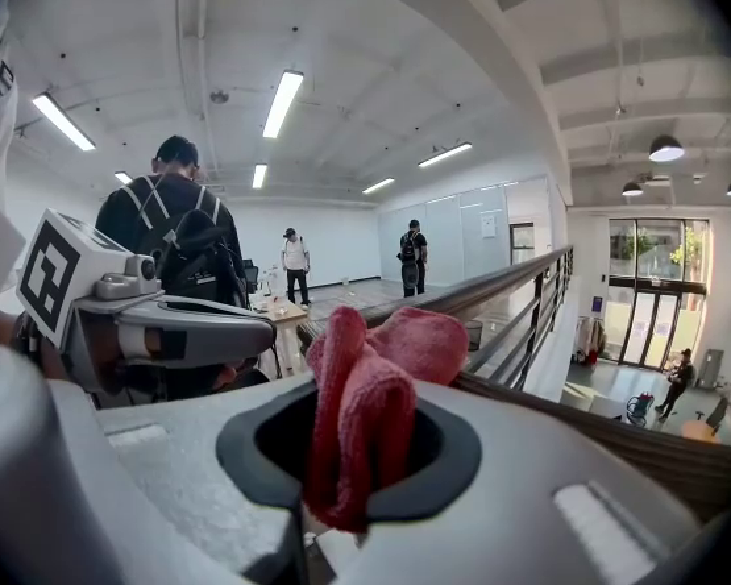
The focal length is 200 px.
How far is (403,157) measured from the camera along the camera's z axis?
173.67 inches

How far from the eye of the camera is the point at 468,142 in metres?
2.622

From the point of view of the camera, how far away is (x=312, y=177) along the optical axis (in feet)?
15.488

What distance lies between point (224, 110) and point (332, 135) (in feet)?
6.990

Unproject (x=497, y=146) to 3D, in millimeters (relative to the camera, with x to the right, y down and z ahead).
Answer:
(2848, -2991, 3152)

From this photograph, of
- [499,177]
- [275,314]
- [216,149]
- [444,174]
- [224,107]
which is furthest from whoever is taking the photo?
[444,174]

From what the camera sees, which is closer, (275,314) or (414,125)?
(275,314)

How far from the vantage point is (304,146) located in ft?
11.760

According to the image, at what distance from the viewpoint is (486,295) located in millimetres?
444

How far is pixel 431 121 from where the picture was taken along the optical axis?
10.031 ft

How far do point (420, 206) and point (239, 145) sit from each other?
460.3cm

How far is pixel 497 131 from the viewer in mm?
2966

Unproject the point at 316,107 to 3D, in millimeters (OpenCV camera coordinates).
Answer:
(-772, -3027, 2415)

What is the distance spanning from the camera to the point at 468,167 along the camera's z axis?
380.8 centimetres

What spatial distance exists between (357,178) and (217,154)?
3764 millimetres

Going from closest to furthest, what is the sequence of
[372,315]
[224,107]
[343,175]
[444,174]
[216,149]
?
[372,315] < [224,107] < [216,149] < [444,174] < [343,175]

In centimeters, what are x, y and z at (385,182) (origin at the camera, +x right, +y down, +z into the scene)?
(52.3, -275.3, 454.8)

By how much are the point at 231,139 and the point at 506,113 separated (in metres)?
5.189

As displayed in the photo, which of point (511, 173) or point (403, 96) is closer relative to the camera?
point (403, 96)

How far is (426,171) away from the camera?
461.3cm

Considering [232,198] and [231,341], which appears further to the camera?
[232,198]

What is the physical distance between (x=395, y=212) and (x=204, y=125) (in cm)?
505.8

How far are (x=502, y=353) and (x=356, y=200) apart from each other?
5.300 m
